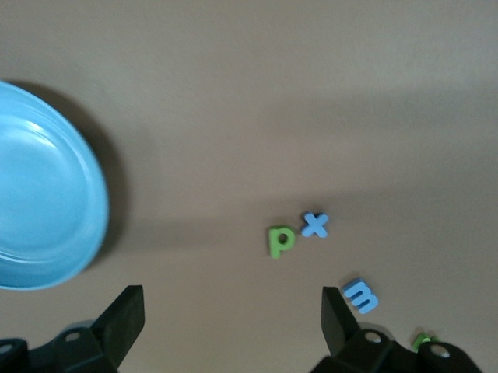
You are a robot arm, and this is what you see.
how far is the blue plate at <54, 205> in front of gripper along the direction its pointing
5.1in

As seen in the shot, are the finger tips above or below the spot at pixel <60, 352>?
above

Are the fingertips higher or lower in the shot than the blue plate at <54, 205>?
lower

